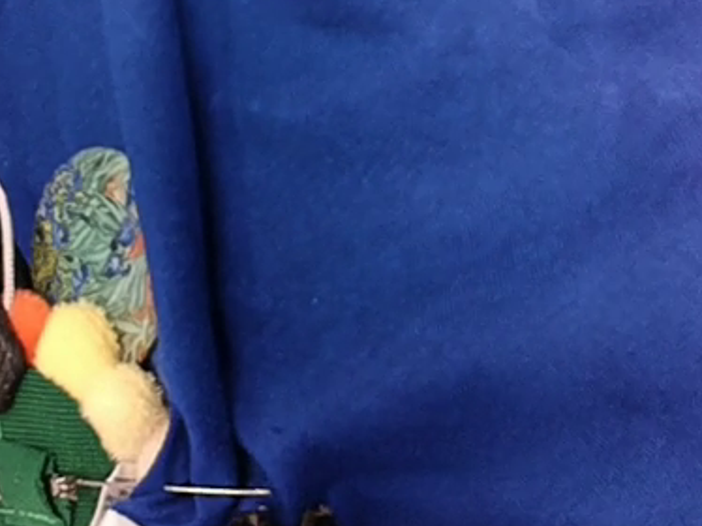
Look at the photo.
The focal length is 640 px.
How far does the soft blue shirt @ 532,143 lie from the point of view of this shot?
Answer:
It's about 8.4 cm away.
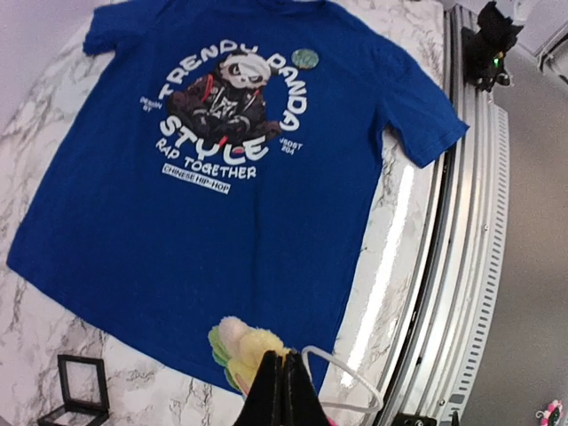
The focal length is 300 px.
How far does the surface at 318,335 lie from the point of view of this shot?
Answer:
It's about 33.2 cm away.
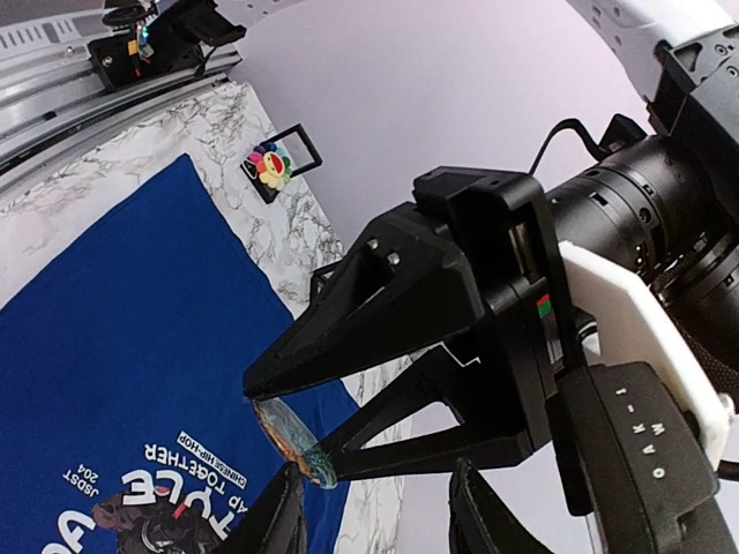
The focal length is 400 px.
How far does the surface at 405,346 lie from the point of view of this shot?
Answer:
It's about 10.3 cm away.
